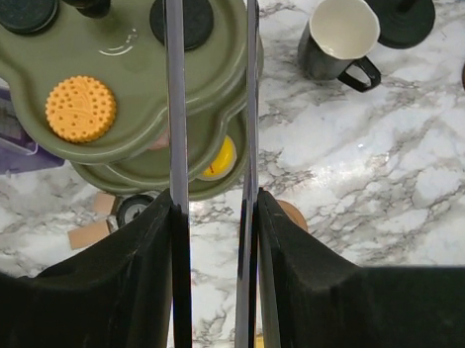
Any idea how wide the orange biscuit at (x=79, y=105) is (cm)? 4.9 cm.
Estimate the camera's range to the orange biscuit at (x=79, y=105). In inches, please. 10.7 in.
